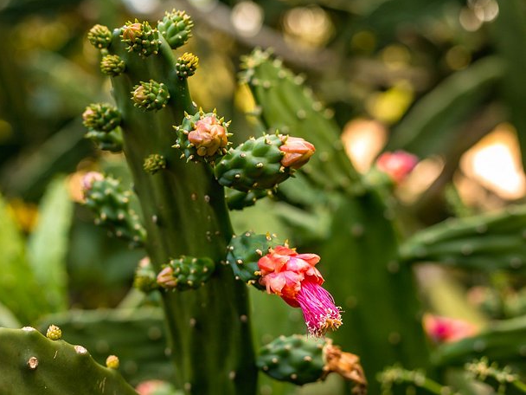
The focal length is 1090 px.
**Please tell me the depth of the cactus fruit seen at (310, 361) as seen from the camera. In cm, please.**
approximately 44.1 centimeters

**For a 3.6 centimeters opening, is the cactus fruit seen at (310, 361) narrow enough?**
yes

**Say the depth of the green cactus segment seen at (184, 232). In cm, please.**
approximately 43.5 centimeters

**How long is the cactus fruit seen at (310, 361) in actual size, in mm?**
approximately 43 millimeters

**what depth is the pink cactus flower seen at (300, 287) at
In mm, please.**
approximately 384 millimeters

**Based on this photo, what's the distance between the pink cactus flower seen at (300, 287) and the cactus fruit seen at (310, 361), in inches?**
approximately 2.7 inches

